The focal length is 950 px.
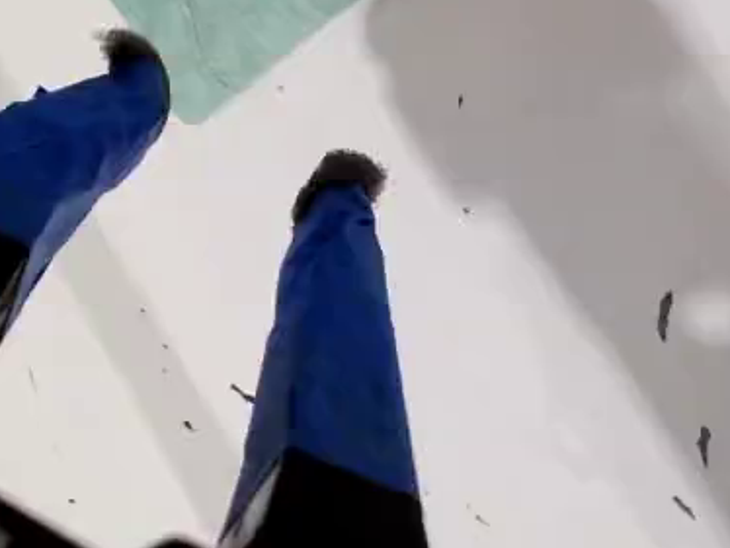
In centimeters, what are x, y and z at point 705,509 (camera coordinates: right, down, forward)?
(7.3, 5.1, 21.6)

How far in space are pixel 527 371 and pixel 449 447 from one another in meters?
0.03

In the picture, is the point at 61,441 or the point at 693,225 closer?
the point at 693,225

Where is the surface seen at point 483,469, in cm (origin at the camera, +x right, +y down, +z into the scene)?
(2.9, 4.9, 24.6)

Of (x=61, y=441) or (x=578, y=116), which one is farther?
(x=61, y=441)

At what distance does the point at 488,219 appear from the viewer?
22.0cm

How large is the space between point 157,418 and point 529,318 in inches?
5.67

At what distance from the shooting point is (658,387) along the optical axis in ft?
0.69

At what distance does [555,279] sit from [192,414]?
0.448 ft

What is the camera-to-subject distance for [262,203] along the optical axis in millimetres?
256

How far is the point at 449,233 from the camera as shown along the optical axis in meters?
0.23

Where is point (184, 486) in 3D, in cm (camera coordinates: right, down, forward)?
(-6.0, 7.1, 31.6)

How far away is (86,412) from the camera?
0.33 meters

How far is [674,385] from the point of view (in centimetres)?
21.0

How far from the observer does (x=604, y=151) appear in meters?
0.20

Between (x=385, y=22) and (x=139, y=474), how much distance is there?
0.19 metres

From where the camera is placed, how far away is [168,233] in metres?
0.28

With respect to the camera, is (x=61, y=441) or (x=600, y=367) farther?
(x=61, y=441)

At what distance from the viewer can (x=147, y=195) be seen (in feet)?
0.92

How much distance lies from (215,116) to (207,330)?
0.07m

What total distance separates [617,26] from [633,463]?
0.10 meters
